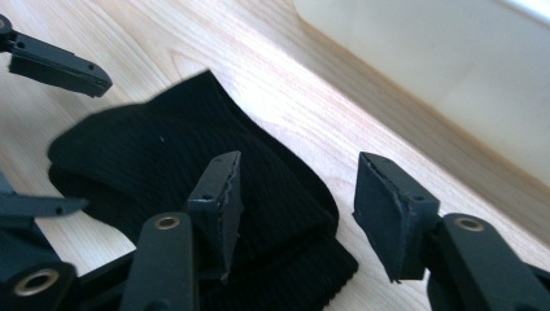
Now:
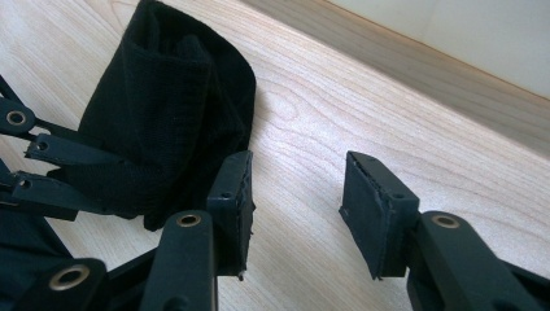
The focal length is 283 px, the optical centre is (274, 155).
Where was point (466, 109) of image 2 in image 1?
out of view
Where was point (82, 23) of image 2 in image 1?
[135, 72]
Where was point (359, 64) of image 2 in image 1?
[462, 186]
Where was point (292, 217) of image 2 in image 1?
out of view
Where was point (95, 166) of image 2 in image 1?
moved
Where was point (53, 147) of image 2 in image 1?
moved
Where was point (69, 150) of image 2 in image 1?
moved
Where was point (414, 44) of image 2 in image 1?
[522, 173]
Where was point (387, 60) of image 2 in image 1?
[492, 186]
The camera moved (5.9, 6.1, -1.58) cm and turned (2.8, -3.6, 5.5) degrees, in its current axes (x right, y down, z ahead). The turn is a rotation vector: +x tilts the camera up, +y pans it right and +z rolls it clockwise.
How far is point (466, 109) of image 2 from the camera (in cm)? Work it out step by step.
Same point in image 1: out of view, so can't triangulate
Depth by eye ≈ 13.0 cm
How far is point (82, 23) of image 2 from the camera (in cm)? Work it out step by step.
Same point in image 1: (135, 72)
Lens distortion: small
Corrected for the turn = (135, 72) rotated by (-2.8, 3.6, -5.5) degrees = (152, 101)
Disparity in y = 101 - 23 = 78 px
Pixels from centre = 101 - 155 = -54 px
Depth = (focal length × move down - pixels from centre × move ahead) / disparity = (283 × 6.1 - (-54) × (-1.58)) / 78 = (1726.3 - 85.32) / 78 = 1640.98 / 78 = 21.0 cm
